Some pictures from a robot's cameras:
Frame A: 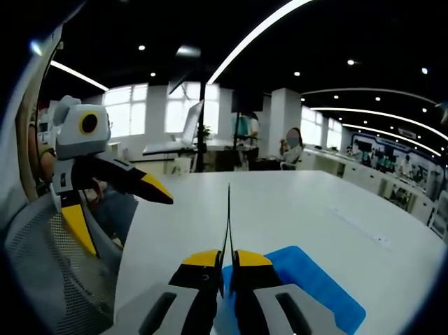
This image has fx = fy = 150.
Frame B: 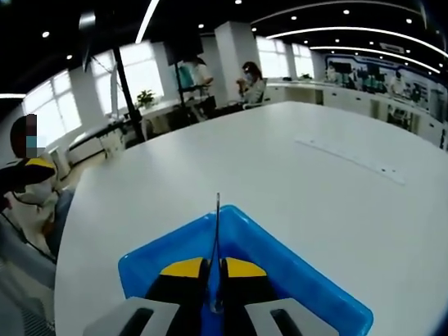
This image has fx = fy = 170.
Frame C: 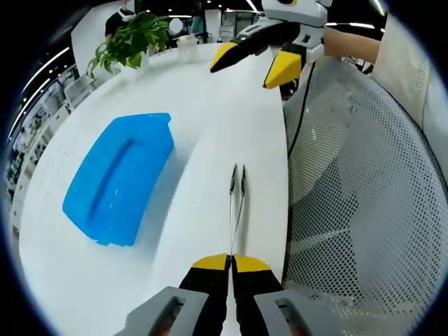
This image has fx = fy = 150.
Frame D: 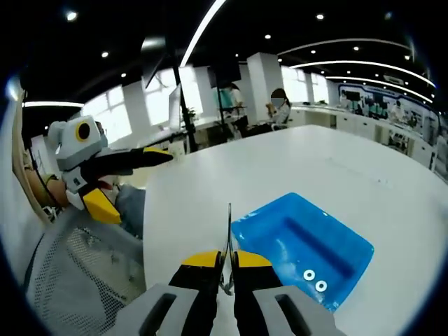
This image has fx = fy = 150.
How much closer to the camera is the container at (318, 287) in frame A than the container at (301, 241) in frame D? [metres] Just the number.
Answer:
0.07
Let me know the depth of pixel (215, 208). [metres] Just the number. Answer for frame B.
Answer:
0.24
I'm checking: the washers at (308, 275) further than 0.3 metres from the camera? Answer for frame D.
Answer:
No.
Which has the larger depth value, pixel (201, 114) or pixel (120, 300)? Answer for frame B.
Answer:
pixel (201, 114)
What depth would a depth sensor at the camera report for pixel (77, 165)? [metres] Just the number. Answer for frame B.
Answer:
3.06
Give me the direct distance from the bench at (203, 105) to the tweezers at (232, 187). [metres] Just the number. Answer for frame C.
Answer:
0.19
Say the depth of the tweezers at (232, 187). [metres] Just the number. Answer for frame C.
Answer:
0.17
